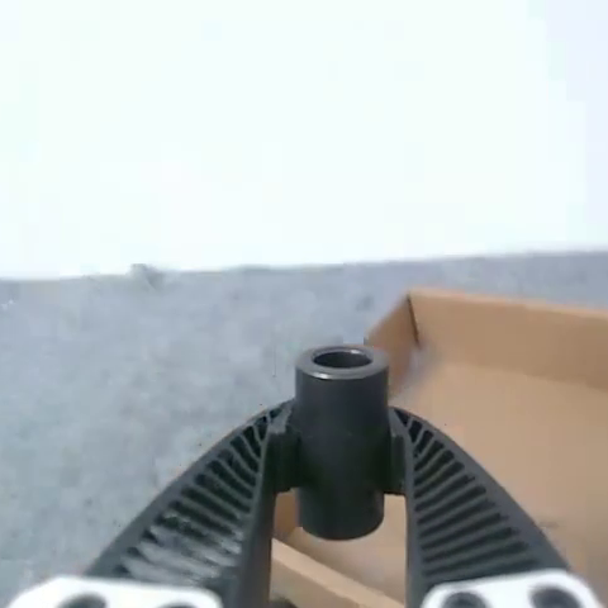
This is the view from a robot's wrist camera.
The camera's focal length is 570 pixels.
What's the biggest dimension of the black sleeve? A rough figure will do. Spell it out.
four centimetres
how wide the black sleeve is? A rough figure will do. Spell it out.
two centimetres
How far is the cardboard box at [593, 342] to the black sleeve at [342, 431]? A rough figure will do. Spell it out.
nineteen centimetres
